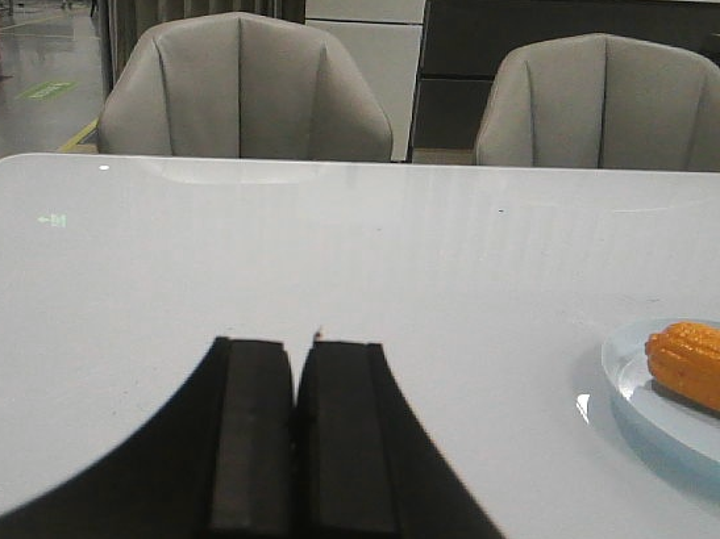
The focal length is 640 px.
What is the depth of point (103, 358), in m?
0.45
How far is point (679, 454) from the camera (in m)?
0.36
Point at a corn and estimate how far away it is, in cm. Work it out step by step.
Position in the image: (683, 355)
Edge pixels: (682, 322), (682, 395)
Span in the image = 395 − 322 = 73 px
Actual span ≈ 4.8 cm
Depth = focal length × actual span ÷ span in the image = 640 × 4.8 ÷ 73 = 42.1 cm
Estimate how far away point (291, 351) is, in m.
0.46
